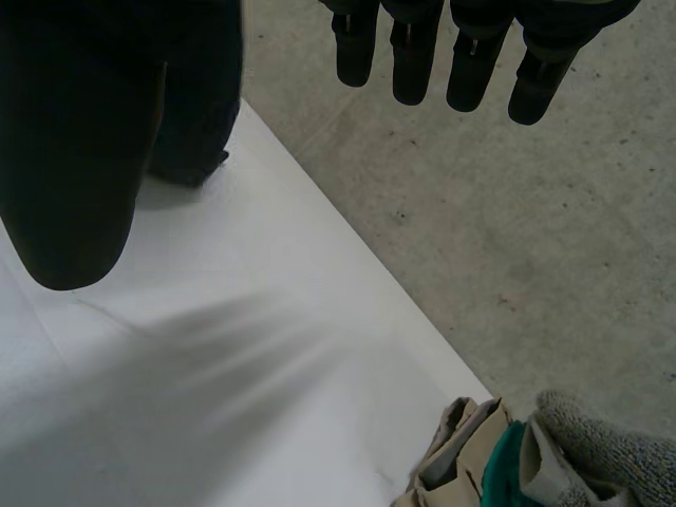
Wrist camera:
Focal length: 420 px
depth of the spot at [427, 411] (inches):
17
the spot at [661, 256] depth from viewpoint (inches):
22
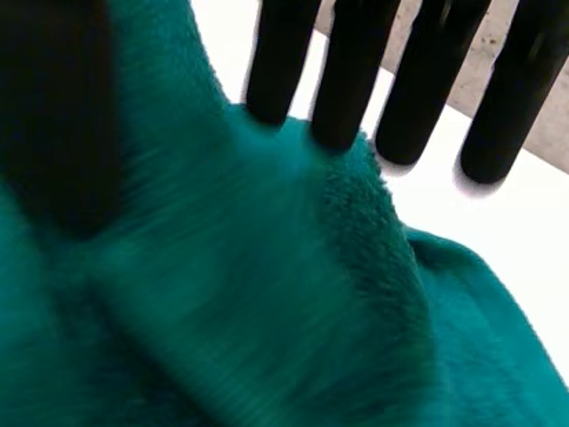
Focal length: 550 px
depth of the spot at [442, 179] (inches):
14
the spot at [558, 95] depth from viewpoint (inches):
22
